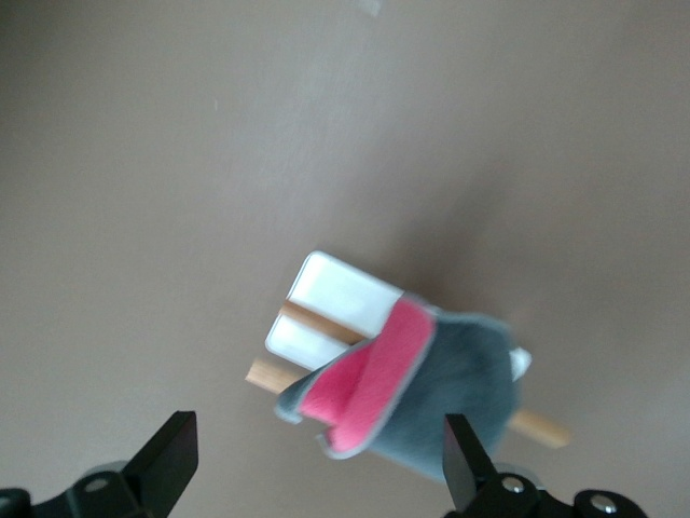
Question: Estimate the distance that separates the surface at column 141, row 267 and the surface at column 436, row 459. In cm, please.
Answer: Around 30.2 centimetres

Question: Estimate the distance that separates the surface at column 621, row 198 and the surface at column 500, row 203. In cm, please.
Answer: Around 11.3 centimetres

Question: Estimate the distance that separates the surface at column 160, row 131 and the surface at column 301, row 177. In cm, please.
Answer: Around 13.1 centimetres

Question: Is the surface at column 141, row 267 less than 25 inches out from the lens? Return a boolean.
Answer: True

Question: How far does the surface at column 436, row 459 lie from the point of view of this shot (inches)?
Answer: Around 10.9 inches

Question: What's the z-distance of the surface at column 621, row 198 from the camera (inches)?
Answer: Around 15.1 inches

